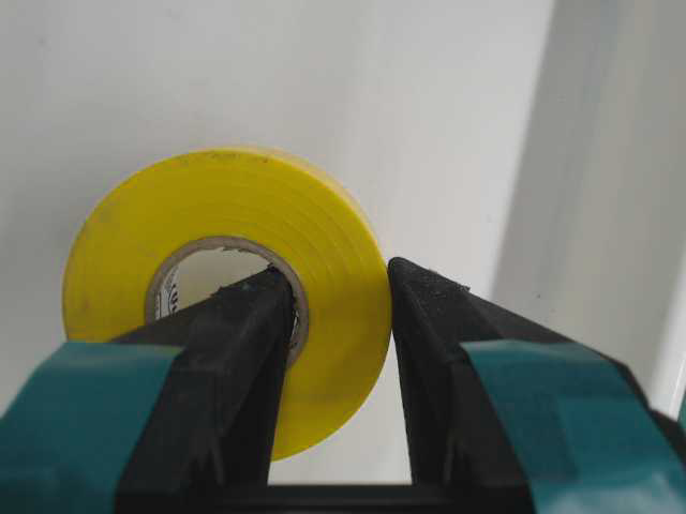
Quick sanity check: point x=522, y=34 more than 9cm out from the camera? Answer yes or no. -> yes
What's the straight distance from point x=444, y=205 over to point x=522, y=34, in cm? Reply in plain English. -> The straight-line distance between point x=444, y=205 and point x=522, y=34 is 5.2cm.
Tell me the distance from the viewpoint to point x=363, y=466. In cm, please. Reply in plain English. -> The estimated depth of point x=363, y=466 from the camera is 20.4cm.
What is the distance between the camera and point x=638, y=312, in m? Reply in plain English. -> From where the picture was taken, point x=638, y=312 is about 0.169m away.
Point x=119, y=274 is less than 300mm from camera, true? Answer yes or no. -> yes
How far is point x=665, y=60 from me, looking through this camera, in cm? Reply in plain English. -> Point x=665, y=60 sits 17.4cm from the camera.
